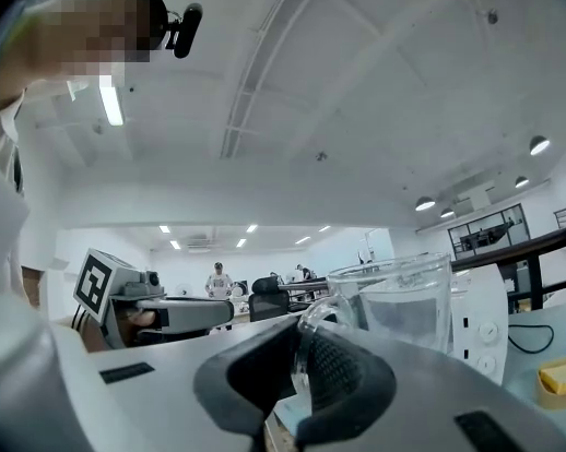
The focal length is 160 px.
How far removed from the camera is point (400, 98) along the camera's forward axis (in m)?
1.976

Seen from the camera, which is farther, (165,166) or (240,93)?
(165,166)

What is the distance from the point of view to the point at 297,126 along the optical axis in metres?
2.604

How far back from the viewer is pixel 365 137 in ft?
9.346

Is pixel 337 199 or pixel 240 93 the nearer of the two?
pixel 240 93

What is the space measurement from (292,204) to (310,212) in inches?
17.30

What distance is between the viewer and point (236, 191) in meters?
2.916

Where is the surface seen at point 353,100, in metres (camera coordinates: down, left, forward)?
(-2.044, -1.065, 2.157)

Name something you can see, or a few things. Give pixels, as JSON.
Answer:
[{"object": "cup", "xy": [400, 306]}]

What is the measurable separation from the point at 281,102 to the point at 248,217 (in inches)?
76.81

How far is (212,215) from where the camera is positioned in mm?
2715

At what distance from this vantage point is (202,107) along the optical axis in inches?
78.78

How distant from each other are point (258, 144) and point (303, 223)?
173.8cm

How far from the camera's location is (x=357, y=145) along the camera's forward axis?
10.060ft

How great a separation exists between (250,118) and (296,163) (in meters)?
1.344

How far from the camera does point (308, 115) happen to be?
2408mm

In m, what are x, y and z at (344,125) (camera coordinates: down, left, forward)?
(-1.866, -1.072, 2.622)
